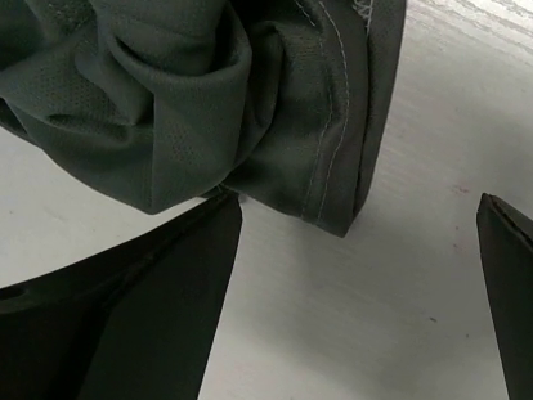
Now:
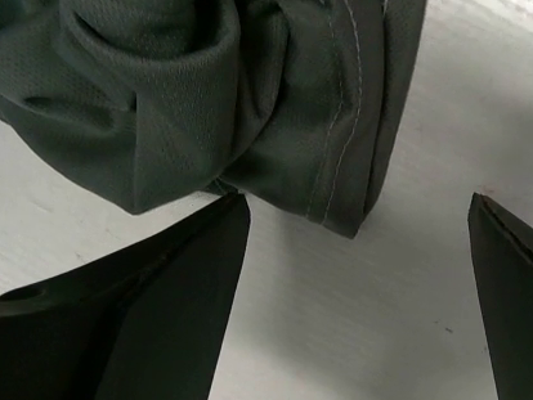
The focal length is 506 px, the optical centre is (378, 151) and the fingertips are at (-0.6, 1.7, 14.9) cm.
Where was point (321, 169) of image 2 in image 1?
[314, 173]
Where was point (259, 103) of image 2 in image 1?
[259, 114]
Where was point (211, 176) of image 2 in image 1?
[218, 181]
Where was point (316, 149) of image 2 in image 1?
[309, 155]
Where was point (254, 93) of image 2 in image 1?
[255, 105]
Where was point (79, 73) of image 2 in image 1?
[100, 93]
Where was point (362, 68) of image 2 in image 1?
[349, 83]
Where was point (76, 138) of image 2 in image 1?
[95, 149]
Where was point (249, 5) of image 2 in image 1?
[249, 29]
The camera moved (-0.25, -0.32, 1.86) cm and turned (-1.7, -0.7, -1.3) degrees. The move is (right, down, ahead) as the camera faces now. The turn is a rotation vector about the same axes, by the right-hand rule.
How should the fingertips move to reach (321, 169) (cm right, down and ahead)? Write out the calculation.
Same point in image 1: (314, 173)
Lens distortion: small
With the camera's turn undone = (314, 173) rotated by (1.7, 0.7, 1.3) degrees = (320, 157)
Disparity in y = 157 - 169 = -12 px
Pixels from centre = 157 - 151 = 6 px
Depth = (focal length · move down - pixels from centre · move ahead) / disparity = (506 · (-0.32) - 6 · 1.86) / (-12) = (-161.92 - 11.16) / (-12) = -173.08 / (-12) = 14.4 cm
Right of the camera = (x - centre x) · depth / focal length = (321 - 378) · 14.4 / 506 = -1.6 cm
Down from the camera = (y - centre y) · depth / focal length = (169 - 151) · 14.4 / 506 = 0.5 cm
Offset = (right, down, depth) - fingertips = (-1.6, 0.5, 14.4) - (-0.6, 1.7, 14.9) = (-1.0, -1.2, -0.5) cm
Would closing now pinch that exact spot? maybe
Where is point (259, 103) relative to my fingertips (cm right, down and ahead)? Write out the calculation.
Same point in image 1: (259, 114)
Lens distortion: small
With the camera's turn undone = (259, 114) rotated by (1.7, 0.7, 1.3) degrees = (266, 96)
Disparity in x = 266 - 259 = 7 px, too small to triangulate
Depth ≈ 14.4 cm
Right of the camera = (x - centre x) · depth / focal length = (259 - 378) · 14.4 / 506 = -3.4 cm
Down from the camera = (y - centre y) · depth / focal length = (103 - 151) · 14.4 / 506 = -1.4 cm
Offset = (right, down, depth) - fingertips = (-3.4, -1.4, 14.4) - (-0.6, 1.7, 14.9) = (-2.8, -3.1, -0.5) cm
Would closing now pinch that exact spot? no
